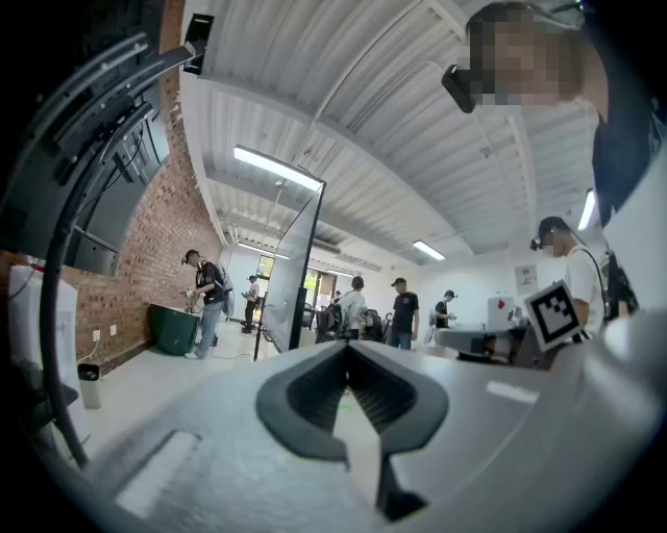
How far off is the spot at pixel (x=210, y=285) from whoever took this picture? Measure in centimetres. About 159.0 centimetres.
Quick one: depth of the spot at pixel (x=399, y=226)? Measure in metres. Somewhere near 2.843 metres.
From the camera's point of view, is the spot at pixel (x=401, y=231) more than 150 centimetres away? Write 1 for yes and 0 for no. 1
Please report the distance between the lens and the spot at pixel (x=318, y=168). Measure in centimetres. That's 185.1 centimetres.
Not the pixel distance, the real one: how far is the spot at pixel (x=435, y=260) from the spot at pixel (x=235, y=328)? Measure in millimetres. About 5539 millimetres.
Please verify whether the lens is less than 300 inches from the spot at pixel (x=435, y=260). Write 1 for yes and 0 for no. 1
